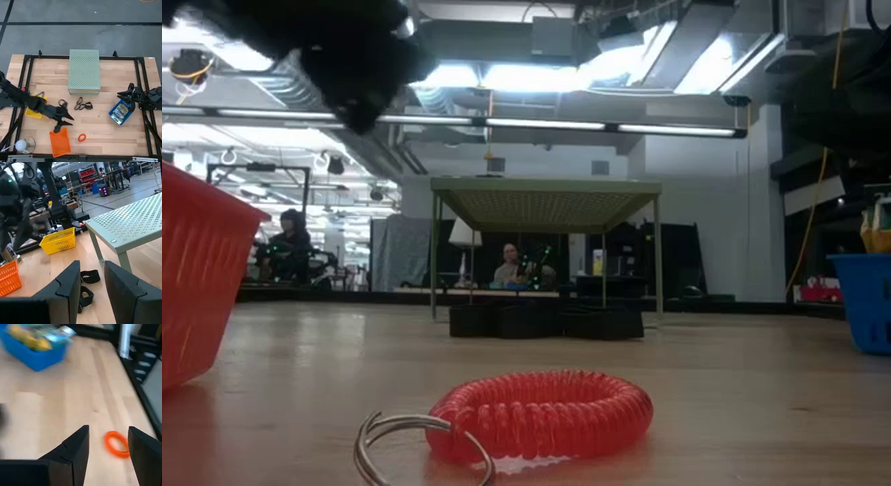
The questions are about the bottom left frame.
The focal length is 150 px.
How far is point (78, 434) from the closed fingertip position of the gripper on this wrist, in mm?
30

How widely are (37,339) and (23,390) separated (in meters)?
0.11

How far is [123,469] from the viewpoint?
0.24m

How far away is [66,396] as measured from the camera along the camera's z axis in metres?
0.33

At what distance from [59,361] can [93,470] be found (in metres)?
0.29

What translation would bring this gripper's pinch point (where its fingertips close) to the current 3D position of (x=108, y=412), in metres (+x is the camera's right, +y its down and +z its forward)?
(0.043, -0.002, 0.216)

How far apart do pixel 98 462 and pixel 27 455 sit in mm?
113

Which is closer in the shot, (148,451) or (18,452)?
(148,451)

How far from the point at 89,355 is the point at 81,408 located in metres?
0.24

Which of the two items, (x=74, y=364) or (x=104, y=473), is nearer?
(x=104, y=473)

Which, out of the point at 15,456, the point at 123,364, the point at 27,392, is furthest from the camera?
the point at 123,364

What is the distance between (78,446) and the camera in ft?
0.24

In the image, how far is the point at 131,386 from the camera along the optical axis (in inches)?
16.20

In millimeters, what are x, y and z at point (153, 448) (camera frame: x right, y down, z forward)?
(35, 21, 68)

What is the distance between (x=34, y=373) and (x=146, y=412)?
28.9cm

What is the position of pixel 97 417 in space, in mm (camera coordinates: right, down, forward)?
(35, 27, 308)

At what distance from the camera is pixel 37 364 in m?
0.34

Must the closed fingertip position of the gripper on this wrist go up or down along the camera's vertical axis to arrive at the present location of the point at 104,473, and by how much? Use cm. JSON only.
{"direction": "down", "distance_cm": 9.2}

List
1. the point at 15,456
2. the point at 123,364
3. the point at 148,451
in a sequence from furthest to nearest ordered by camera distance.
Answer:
1. the point at 123,364
2. the point at 15,456
3. the point at 148,451

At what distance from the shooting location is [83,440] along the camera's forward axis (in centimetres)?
7.9

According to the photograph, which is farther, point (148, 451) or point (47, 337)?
point (47, 337)

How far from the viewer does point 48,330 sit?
337mm

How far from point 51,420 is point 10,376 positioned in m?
0.14

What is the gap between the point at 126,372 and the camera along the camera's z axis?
1.507 ft

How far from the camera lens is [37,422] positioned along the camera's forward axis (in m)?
0.27

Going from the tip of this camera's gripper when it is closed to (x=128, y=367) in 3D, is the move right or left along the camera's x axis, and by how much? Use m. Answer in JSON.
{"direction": "right", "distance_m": 0.136}

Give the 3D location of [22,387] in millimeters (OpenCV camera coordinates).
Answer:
(-122, -36, 318)
